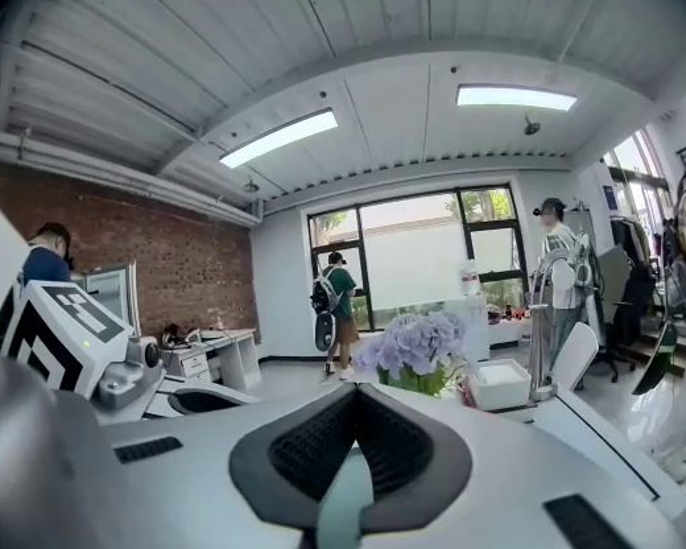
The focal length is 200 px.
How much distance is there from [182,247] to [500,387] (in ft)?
10.881

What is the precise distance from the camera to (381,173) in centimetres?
287.1

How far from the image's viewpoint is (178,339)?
1809mm

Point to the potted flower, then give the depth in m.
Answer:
(413, 350), 0.194 m

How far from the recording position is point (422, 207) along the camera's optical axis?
3042 mm

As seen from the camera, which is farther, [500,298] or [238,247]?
[238,247]

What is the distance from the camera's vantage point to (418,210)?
3.060 metres

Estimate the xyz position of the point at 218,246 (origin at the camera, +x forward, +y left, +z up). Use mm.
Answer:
(2948, 1982, 470)

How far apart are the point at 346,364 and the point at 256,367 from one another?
1.387 m

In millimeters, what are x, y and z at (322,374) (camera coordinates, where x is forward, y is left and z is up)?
(2562, 302, -1370)

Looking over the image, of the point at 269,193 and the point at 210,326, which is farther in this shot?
the point at 269,193

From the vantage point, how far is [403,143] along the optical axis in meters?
2.278

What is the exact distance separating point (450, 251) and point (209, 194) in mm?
3889

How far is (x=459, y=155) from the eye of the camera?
96.13 inches

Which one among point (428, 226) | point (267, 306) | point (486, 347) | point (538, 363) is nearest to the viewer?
point (538, 363)

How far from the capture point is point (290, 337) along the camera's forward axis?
10.857 ft

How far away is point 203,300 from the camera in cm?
259.1

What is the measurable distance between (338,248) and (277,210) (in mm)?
1301
